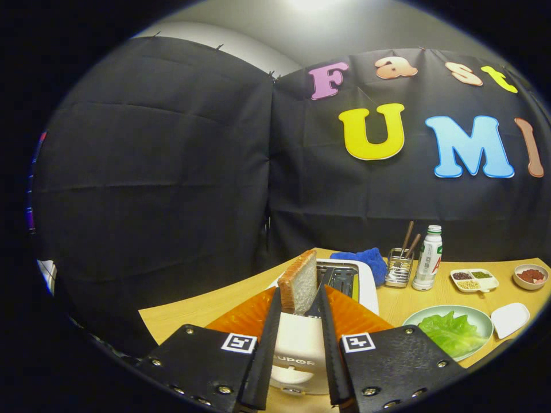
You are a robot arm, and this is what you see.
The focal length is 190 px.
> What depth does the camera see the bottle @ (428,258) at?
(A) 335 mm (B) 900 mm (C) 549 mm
A
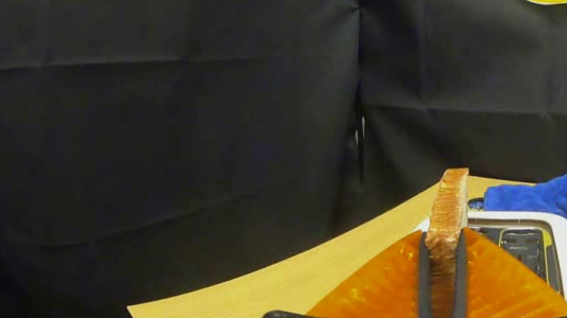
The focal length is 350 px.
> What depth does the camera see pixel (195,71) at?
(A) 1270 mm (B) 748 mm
B
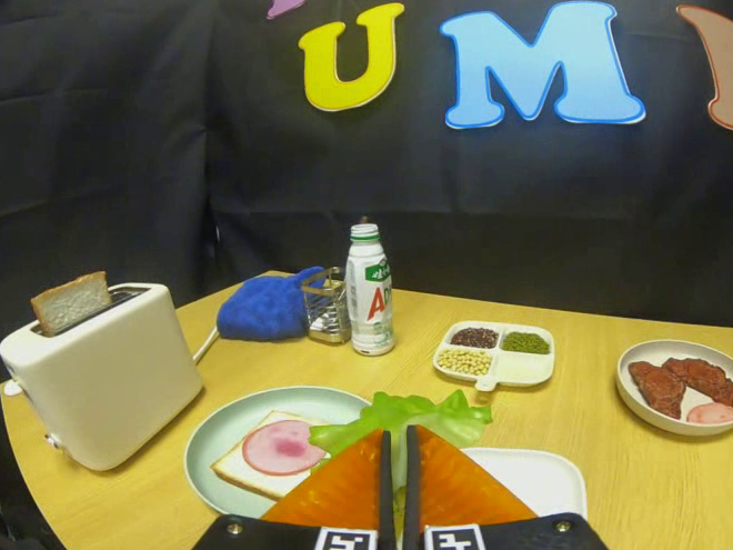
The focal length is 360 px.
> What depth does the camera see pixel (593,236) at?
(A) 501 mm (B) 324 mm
A
